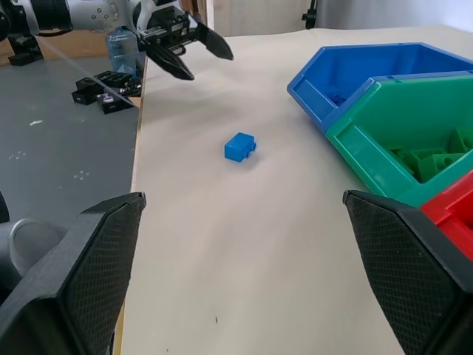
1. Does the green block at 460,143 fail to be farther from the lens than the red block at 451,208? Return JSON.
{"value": "no"}
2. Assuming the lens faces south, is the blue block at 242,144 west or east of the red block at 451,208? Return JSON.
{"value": "east"}
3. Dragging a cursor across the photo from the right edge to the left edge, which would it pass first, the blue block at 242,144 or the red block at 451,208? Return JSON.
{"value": "the red block"}
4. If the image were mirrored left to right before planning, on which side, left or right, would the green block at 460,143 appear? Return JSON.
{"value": "left"}
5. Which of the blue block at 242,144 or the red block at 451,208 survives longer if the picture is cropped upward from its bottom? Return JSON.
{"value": "the blue block"}
